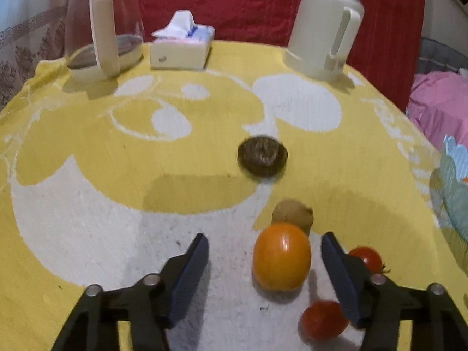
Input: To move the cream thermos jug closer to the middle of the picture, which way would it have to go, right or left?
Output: Left.
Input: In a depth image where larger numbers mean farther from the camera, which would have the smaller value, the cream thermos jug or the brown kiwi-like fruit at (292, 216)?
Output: The brown kiwi-like fruit.
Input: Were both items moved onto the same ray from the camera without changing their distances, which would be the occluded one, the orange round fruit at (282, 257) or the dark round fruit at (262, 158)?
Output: The dark round fruit.
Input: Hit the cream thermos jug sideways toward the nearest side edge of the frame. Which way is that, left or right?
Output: Right.
